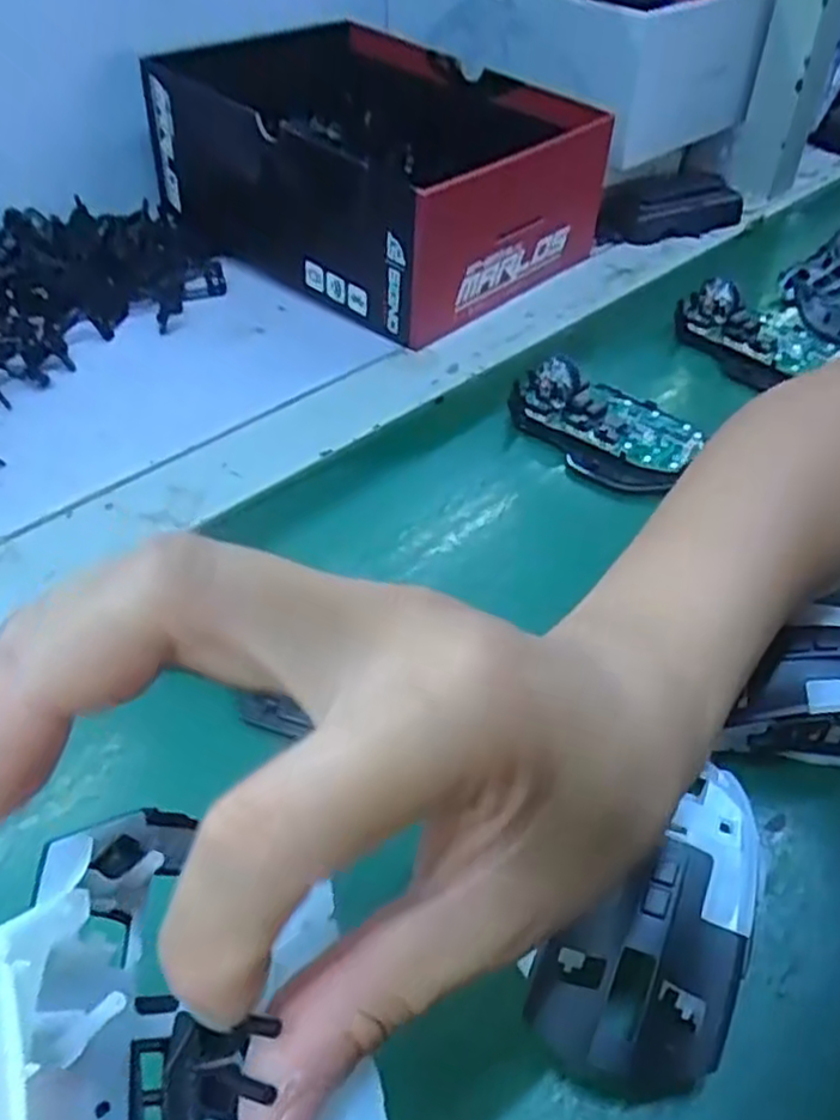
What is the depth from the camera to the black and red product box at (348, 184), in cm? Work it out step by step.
Opposite edges: (141, 86), (592, 247)
Actual span parallel to the image plane ~ 32.7 cm
Span in pixels = sqrt((592 - 141)**2 + (247 - 86)**2) = 479 px
Focal length ~ 840 px
Depth = focal length * actual span / span in pixels = 840 * 32.7 / 479 = 57.3 cm
